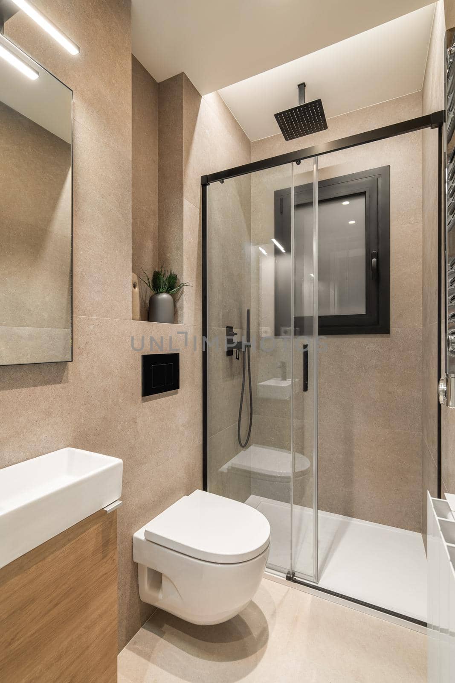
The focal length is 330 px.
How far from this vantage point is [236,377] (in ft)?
6.12

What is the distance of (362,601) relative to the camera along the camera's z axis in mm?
1521

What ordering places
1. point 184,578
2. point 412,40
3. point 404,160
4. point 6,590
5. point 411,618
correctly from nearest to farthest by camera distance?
point 6,590, point 184,578, point 411,618, point 412,40, point 404,160

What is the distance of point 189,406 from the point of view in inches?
70.2

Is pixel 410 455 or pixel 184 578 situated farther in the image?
pixel 410 455

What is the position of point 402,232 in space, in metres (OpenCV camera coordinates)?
(1.10, -0.68, 2.08)

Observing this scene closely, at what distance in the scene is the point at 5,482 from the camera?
882mm

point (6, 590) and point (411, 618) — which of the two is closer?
point (6, 590)

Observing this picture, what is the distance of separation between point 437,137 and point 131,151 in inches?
53.8

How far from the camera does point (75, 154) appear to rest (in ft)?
3.71

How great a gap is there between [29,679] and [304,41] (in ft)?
8.17

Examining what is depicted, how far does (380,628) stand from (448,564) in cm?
120

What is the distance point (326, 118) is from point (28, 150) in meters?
2.13

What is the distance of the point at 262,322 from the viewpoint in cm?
178

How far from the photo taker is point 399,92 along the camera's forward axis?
2.08 metres

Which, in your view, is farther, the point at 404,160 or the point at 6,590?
the point at 404,160

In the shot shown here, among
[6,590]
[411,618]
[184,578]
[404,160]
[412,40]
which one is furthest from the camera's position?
[404,160]

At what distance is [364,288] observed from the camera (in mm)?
2203

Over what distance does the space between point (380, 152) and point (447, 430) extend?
5.88 feet

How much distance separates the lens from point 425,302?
1909 mm

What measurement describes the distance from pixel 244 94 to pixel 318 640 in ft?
9.57

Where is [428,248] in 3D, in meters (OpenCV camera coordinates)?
(1.07, -0.50, 1.77)

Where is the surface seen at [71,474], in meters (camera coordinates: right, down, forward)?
(-0.49, 0.41, 1.04)
